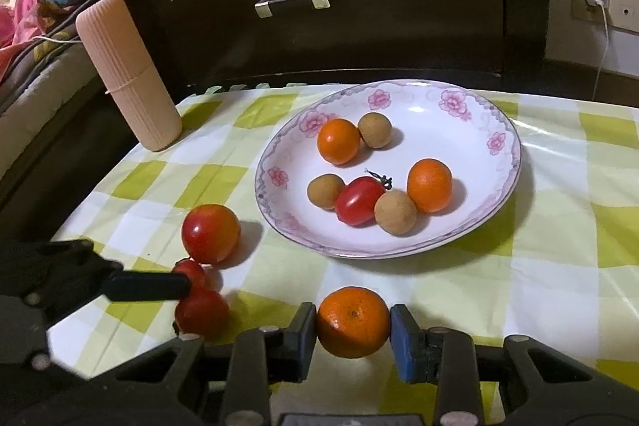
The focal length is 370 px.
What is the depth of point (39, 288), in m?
0.125
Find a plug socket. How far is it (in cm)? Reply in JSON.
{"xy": [612, 6], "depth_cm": 50.1}
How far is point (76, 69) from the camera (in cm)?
35.6
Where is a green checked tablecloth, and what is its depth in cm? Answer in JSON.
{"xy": [607, 230], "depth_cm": 19.2}
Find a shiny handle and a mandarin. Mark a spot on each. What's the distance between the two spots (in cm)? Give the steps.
Shiny handle: at (293, 0), depth ≈ 34.1 cm
Mandarin: at (354, 321), depth ≈ 13.8 cm
Gap across the image ≈ 29.1 cm
Depth gap = 34.1 − 13.8 = 20.3 cm
Straight-line distance = √(gap across the image² + depth gap²) = √(29.1² + 20.3²) = 35.5 cm
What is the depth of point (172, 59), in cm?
46.0
